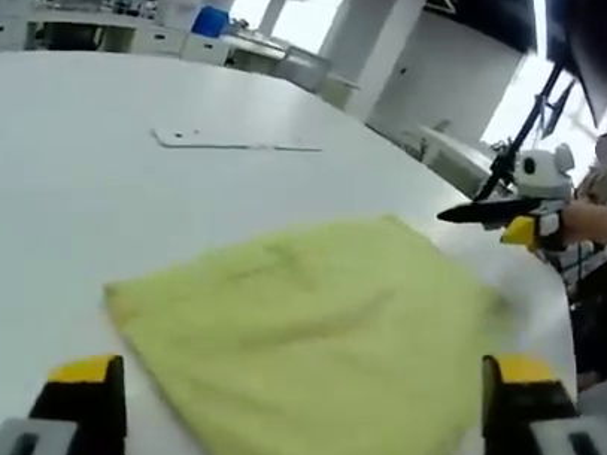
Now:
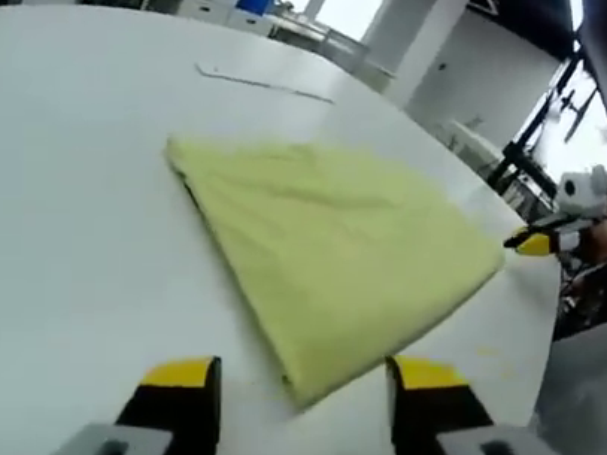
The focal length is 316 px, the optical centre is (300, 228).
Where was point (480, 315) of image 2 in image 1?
hidden
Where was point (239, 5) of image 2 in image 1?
[194, 29]
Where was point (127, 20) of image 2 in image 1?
[76, 69]
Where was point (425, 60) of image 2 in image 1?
[387, 66]
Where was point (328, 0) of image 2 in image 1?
[283, 14]
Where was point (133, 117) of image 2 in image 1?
[80, 263]
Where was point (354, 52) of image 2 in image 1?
[314, 67]
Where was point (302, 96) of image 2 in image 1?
[284, 153]
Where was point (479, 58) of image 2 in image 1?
[440, 59]
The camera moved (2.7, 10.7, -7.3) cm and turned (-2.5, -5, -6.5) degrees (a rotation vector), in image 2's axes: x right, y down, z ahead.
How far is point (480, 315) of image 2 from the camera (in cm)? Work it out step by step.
Same point in image 1: hidden, so can't triangulate
Depth by eye: about 26.7 cm
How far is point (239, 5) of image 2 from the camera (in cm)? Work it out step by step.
Same point in image 1: (194, 29)
Lens distortion: too large to triangulate
Depth by eye: about 213.4 cm
